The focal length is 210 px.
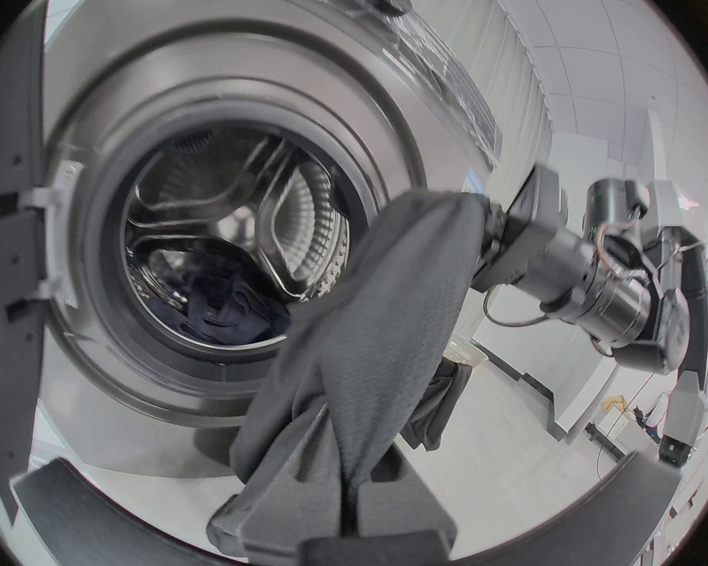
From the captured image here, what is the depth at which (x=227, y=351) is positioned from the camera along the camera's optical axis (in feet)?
0.897

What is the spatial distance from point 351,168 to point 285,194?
0.302 metres

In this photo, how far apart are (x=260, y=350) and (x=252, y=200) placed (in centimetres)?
30.0

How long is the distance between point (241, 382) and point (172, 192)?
391mm

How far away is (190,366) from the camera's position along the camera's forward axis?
0.211 metres

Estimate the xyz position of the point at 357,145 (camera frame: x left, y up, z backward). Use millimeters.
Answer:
(-5, 139, -190)

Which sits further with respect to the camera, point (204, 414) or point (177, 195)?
point (177, 195)

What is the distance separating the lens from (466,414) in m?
0.888

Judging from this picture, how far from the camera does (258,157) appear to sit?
37.4 centimetres

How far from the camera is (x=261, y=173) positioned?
38.3 cm

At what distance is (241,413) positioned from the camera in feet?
0.818

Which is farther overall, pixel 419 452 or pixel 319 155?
pixel 419 452

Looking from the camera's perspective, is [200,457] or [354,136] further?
[200,457]

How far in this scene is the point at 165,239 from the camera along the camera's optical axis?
0.336 metres

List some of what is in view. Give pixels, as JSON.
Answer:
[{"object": "garment", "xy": [375, 338]}]

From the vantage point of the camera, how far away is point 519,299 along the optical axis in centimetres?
181.6

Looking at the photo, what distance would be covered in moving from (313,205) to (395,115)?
351mm

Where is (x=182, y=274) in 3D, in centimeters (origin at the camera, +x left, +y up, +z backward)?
(40.4, 2.5, -40.3)
